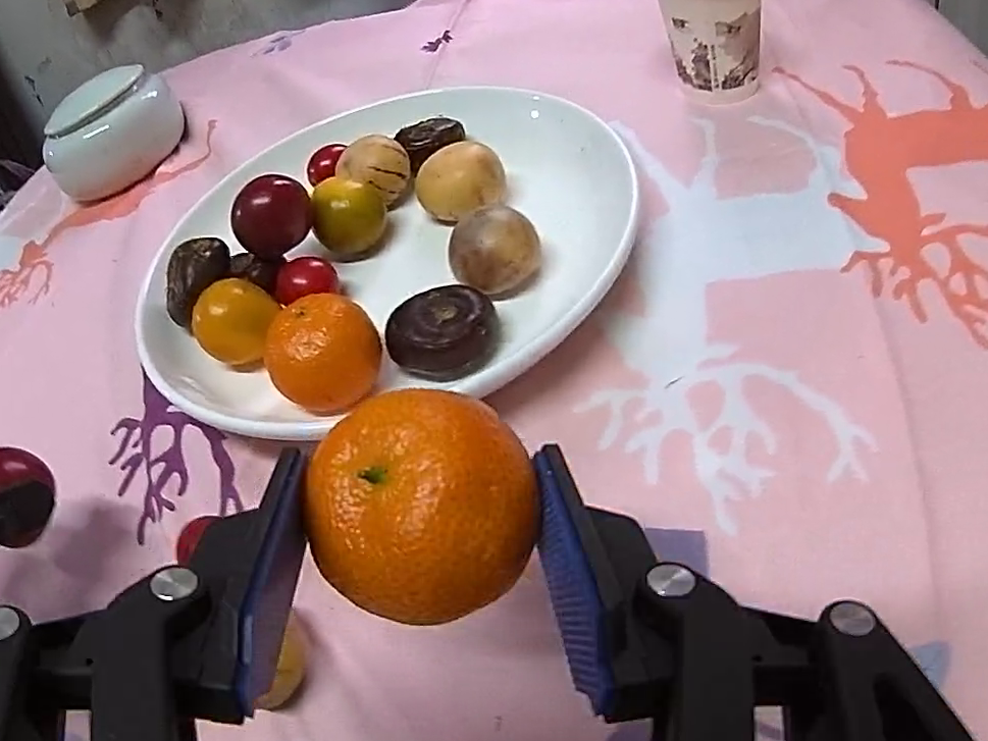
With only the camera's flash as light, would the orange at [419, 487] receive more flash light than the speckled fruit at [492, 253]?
yes
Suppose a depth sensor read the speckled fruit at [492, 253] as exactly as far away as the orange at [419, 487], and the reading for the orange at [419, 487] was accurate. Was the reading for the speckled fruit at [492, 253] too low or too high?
too low
